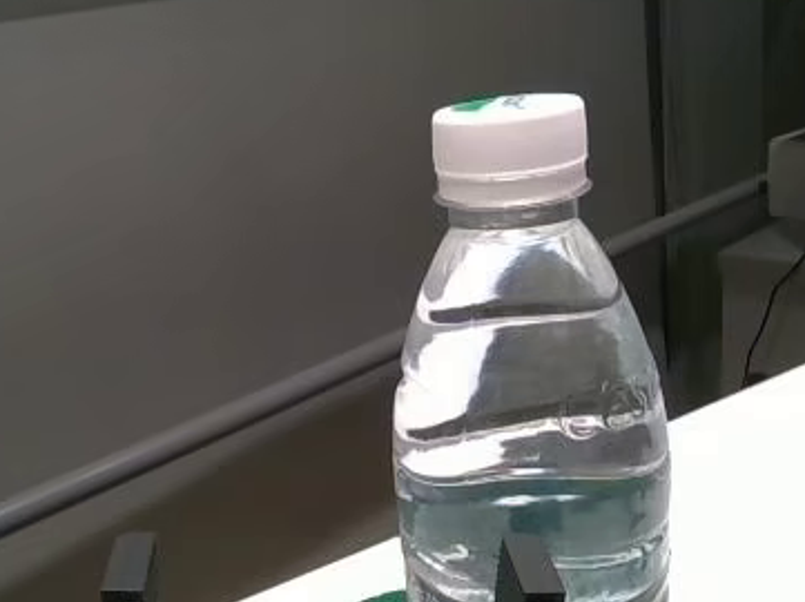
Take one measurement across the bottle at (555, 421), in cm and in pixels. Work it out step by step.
Physical size ~ 6.0 cm
Endpoints: (395, 421), (665, 421)
Size in the image = 665 - 395 = 270 px
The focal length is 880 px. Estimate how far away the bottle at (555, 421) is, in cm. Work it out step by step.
Distance from the camera = focal length * physical size / size in the image = 880 * 6.0 / 270 = 19.6 cm
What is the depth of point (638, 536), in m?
0.19
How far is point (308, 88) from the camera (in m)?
0.91
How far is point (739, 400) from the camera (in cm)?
52.7
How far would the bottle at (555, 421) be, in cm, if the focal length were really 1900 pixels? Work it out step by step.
Distance from the camera = focal length * physical size / size in the image = 1900 * 6.0 / 270 = 42.2 cm
